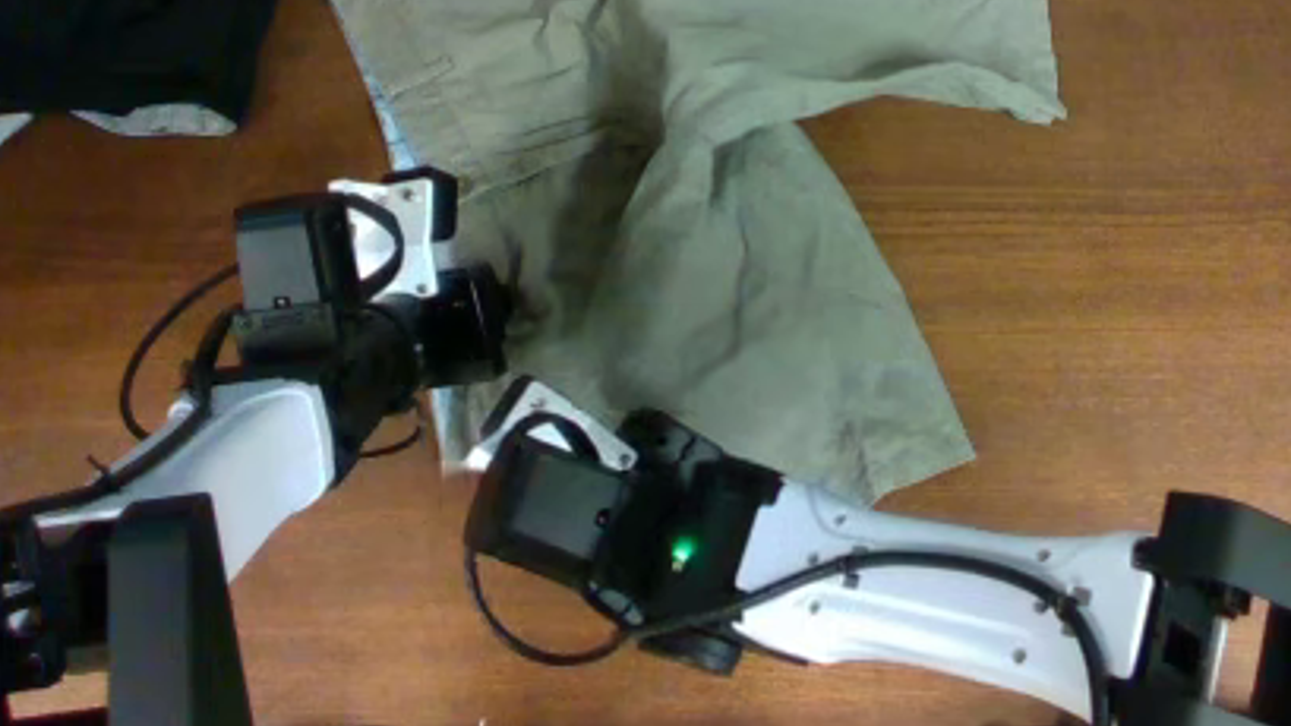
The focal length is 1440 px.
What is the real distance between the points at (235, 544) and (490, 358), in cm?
28.4
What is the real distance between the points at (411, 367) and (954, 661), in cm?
40.5
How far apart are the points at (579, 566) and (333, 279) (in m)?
0.213
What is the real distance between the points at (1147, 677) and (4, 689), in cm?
37.9
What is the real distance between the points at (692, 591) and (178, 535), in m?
0.207
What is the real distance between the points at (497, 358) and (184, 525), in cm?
36.7
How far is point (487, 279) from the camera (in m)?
0.838
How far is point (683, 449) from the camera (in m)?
0.769
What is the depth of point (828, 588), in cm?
54.2
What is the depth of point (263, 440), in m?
0.601
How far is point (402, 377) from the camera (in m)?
0.795
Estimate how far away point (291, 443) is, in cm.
62.8
